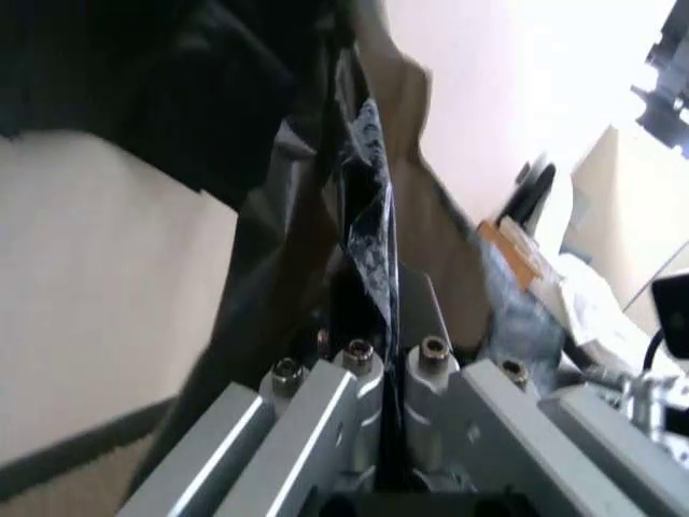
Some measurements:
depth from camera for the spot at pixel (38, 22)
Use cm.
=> 18.4
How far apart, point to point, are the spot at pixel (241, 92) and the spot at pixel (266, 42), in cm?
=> 3.8
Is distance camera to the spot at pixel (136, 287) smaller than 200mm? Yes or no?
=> no
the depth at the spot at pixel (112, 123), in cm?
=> 25.9
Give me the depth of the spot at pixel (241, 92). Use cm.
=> 30.3
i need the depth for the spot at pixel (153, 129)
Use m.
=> 0.282
